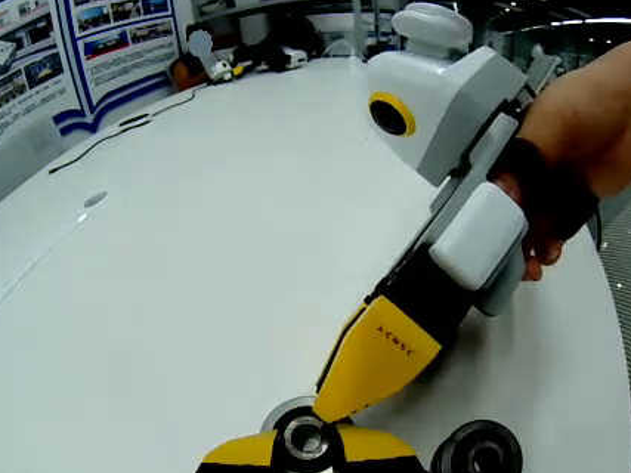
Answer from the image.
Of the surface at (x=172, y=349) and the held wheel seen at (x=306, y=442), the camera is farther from the surface at (x=172, y=349).
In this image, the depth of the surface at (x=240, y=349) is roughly 168 millimeters.
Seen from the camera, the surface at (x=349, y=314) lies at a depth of 184 millimeters.
